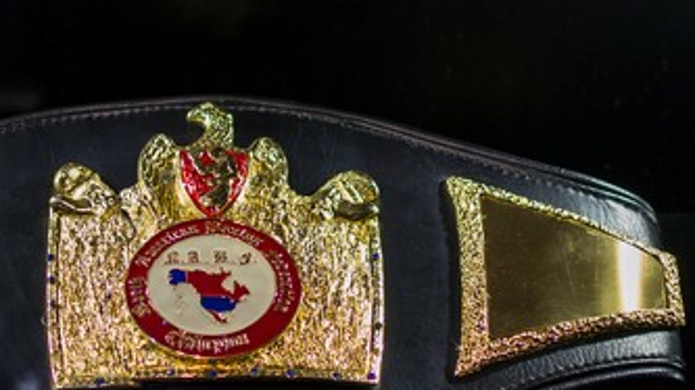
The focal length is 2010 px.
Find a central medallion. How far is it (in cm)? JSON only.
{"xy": [213, 270], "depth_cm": 163.7}
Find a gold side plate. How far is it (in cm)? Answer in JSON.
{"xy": [549, 278], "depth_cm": 166.5}
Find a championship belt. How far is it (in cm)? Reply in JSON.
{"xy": [213, 282], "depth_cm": 163.3}
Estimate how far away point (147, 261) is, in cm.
165.4
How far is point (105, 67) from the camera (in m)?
1.82
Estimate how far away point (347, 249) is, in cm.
167.4
